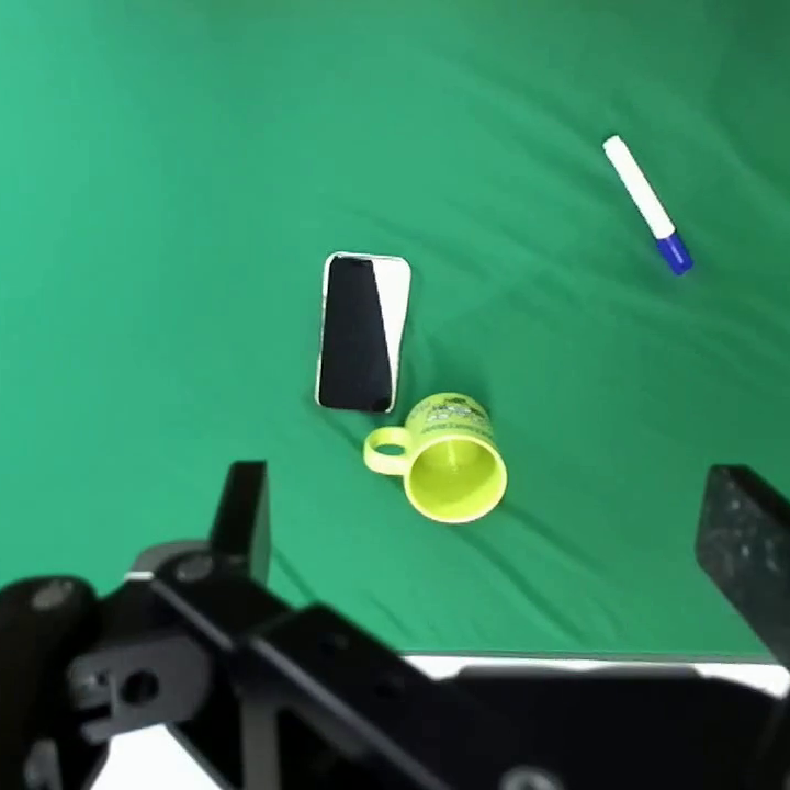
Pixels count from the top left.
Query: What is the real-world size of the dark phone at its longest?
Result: 14.2 cm or so.
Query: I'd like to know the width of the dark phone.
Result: I'd put it at 6.1 cm.
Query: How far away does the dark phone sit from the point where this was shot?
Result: I'd say 74.3 cm.
